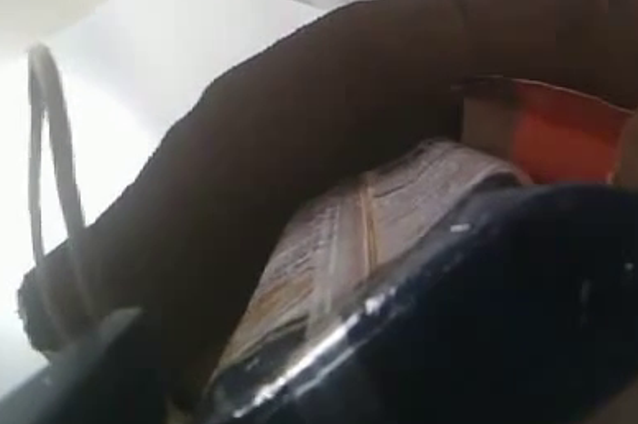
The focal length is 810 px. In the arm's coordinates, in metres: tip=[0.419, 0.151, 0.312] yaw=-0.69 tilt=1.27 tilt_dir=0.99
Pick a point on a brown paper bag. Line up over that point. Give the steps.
Brown paper bag: pixel (349, 92)
Where the gripper would land: below the picture
Offset right in the picture ≈ -0.054 m
Offset up in the picture ≈ 0.240 m
Picture right, in the arm's axes = (cos(yaw), sin(yaw)) = (cos(-0.69), sin(-0.69)) = (0.771, -0.637)
Picture up, in the arm's axes = (-sin(yaw), cos(yaw)) = (0.637, 0.771)
Move = offset right × picture right + offset up × picture up = -0.054 × (0.771, -0.637) + 0.240 × (0.637, 0.771) = (0.111, 0.219) m
Goal = tip + move = (0.419, 0.151) + (0.111, 0.219) = (0.530, 0.370) m
Distance to move = √(0.111² + 0.219²) = 0.246 m
Lined up already (within 0.02 m)? 0.246 ≥ 0.02, so no
